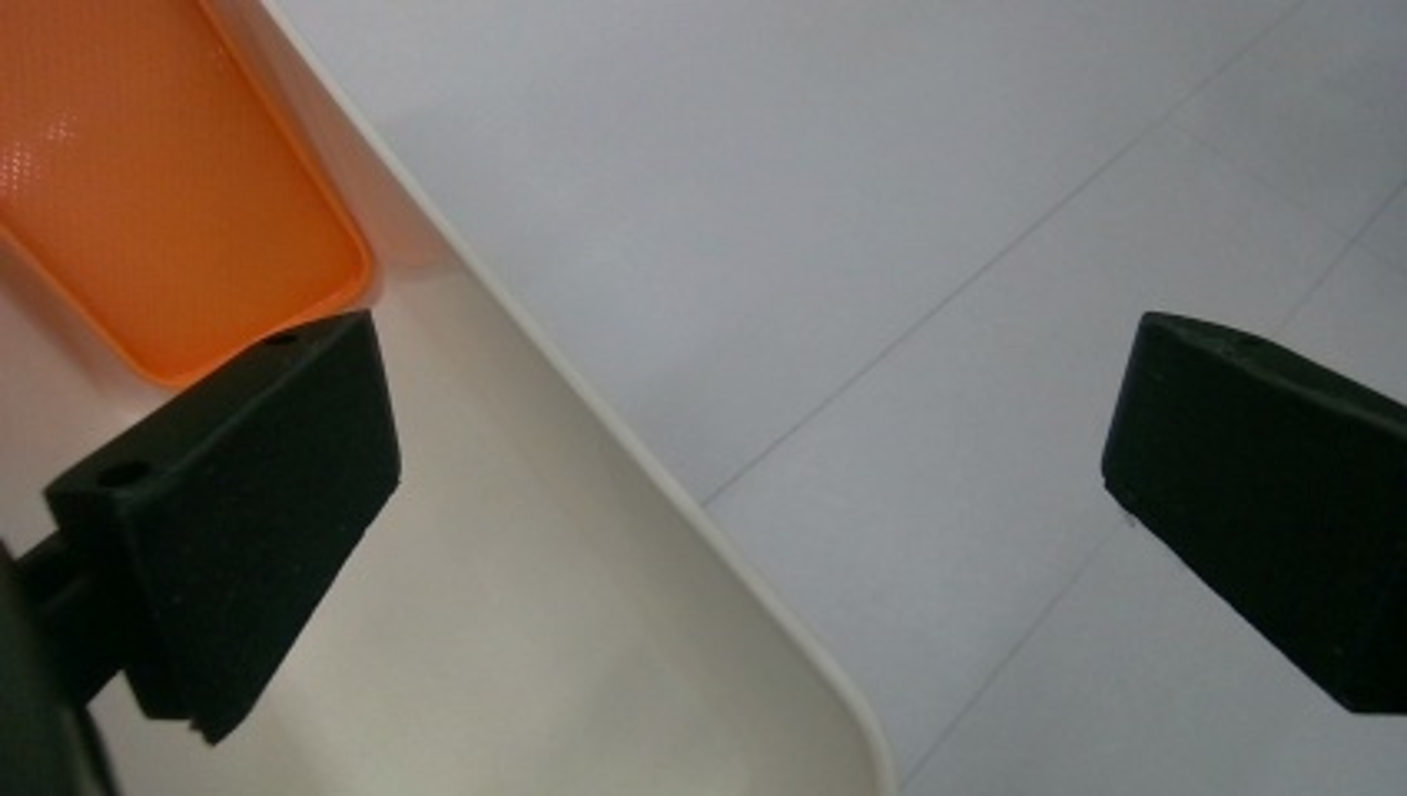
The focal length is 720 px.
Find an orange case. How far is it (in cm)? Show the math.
Position in the image: (174, 213)
Endpoints: (23, 254), (263, 94)
Apparent size = √((263 - 23)² + (254 - 94)²) = 288 px
Actual size ≈ 7.4 cm
Depth = focal length × actual size / apparent size = 720 × 7.4 / 288 = 18.5 cm
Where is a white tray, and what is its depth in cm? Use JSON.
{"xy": [549, 648], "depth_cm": 19.5}
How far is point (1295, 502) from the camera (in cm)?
6.6
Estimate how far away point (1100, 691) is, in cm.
20.6
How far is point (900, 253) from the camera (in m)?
0.275
